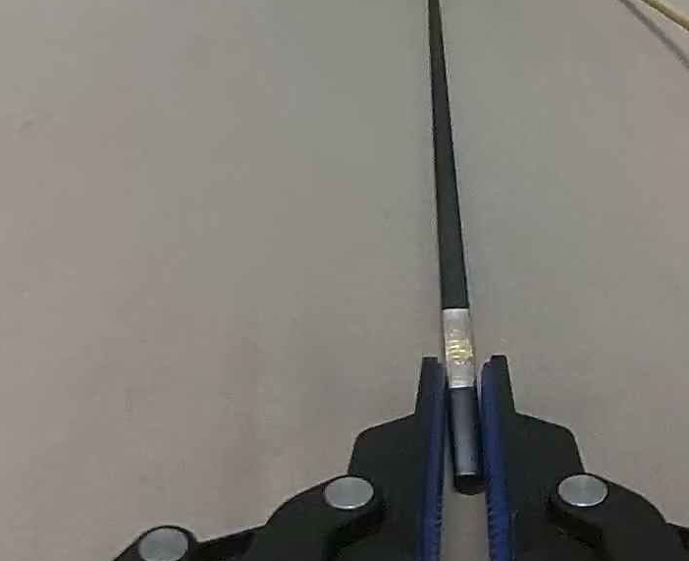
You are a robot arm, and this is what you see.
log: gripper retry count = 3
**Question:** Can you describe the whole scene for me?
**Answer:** A black gripper with blue-lined jaws is positioned around the end of a slender dark stick with a silvery band, which looks like a chopstick. The stick lies on a plain greyish-beige surface. Part of a thin yellowish strand or rod is visible in the top right corner.

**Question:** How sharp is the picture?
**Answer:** Slightly soft and a bit grainy

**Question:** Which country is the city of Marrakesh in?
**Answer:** Marrakesh is in Morocco.

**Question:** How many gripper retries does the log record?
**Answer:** The log records 3 gripper retries.

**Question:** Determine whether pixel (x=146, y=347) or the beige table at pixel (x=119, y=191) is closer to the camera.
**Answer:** pixel (x=146, y=347)

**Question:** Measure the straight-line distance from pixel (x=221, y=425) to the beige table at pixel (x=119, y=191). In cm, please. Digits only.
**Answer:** 9.0

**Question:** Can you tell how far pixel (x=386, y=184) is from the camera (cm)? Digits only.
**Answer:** 17.2

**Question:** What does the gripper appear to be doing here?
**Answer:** Picking up or placing a chopstick

